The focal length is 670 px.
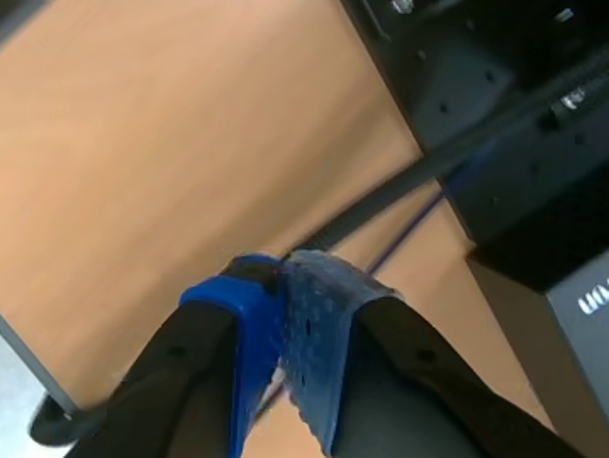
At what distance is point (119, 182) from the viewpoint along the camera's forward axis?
34.2cm

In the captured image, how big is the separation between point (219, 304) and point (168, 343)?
0.014 m

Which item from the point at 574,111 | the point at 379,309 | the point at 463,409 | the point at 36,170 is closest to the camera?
the point at 463,409

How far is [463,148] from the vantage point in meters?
0.338

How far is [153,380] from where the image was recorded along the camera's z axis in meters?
0.084

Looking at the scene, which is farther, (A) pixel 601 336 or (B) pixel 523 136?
(B) pixel 523 136

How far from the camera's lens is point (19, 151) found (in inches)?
12.79

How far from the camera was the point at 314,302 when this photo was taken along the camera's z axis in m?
0.115

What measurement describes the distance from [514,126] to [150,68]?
0.592 ft

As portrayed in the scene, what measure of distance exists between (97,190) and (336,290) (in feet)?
0.844

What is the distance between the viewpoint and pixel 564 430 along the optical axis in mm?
425

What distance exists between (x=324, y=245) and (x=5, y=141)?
169mm

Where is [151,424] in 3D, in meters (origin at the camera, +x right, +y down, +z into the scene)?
(-0.018, 0.023, 0.075)

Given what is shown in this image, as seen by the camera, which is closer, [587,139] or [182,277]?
[182,277]

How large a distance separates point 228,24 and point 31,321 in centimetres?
18.8

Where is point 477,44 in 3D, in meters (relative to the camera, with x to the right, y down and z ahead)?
(0.090, -0.097, 0.371)

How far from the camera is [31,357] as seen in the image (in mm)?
350

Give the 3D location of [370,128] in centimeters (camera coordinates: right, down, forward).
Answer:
(3.5, -5.5, 37.3)

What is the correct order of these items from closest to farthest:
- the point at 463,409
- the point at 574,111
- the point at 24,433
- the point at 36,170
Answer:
the point at 463,409
the point at 36,170
the point at 574,111
the point at 24,433

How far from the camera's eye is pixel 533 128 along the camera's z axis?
0.391 metres

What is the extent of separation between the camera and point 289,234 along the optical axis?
1.228 feet

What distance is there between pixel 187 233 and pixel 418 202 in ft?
0.431

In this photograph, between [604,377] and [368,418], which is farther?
[604,377]
